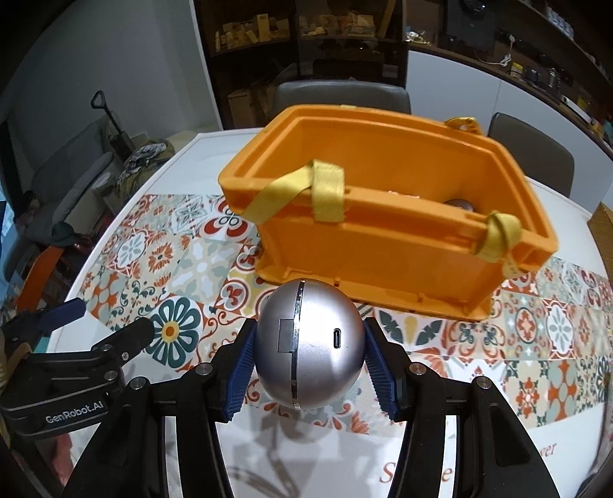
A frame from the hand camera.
- What distance is the spot at <237, 181> from the camera at? A rough figure will do.
- Roughly 17 centimeters
- What's the depth of the spot at <174, 260> in this frame? A rough figure will do.
- Roughly 32 centimeters
- Let me know the depth of the spot at <245, 407>. A rough figure will do.
- Roughly 20 centimeters
- How far away does the spot at <358, 251> sit from the point where this was shot? A rough figure will do.
- Roughly 20 centimeters
- camera to the spot at <212, 154> distance pls
A rough figure will do.
- Roughly 51 centimeters
- Quick one: the spot at <495, 231> nearer the lens than the spot at <464, 88>?
- Yes
- Measure the straight-line distance from the spot at <237, 181> to the spot at <464, 88>. A rough figure will do.
- Roughly 96 centimeters
